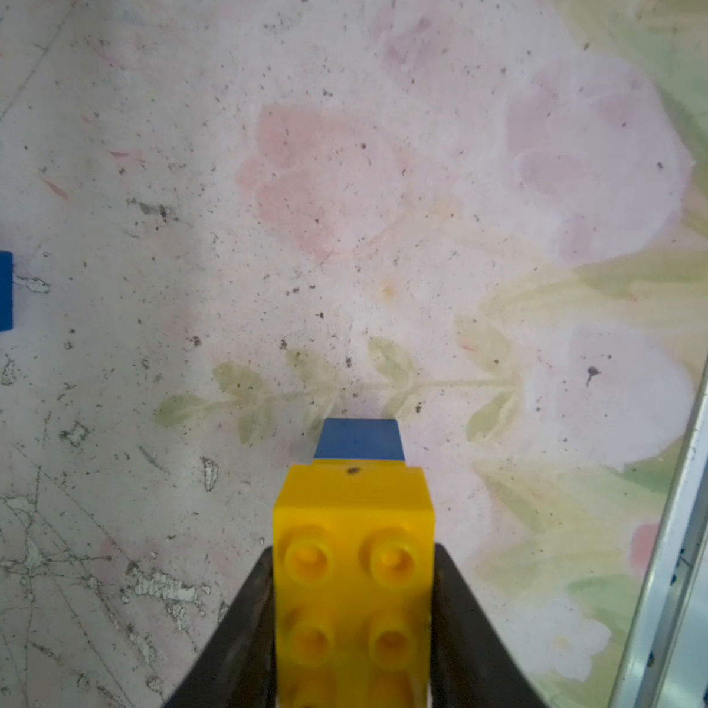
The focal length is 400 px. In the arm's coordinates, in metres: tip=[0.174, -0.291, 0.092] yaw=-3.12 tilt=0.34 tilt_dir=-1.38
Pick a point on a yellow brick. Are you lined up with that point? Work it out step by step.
Yellow brick: at (352, 517)
Going straight down, the gripper lands at: (354, 568)
Offset right in the picture ~ 0.000 m
Offset up in the picture ~ 0.022 m
Picture right, in the arm's axes = (cos(yaw), sin(yaw)) = (cos(-3.12), sin(-3.12)) = (-1.000, -0.022)
Picture up, in the arm's axes = (-sin(yaw), cos(yaw)) = (0.022, -1.000)
Move = offset right * picture right + offset up * picture up = 0.000 * (-1.000, -0.022) + 0.022 * (0.022, -1.000) = (0.000, -0.022) m
Goal = tip + move = (0.174, -0.291) + (0.000, -0.022) = (0.174, -0.313) m
Length of the move = sqrt(0.000**2 + (-0.022)**2) = 0.022 m
Lined up (within 0.02 m)? 0.022 >= 0.02, so no
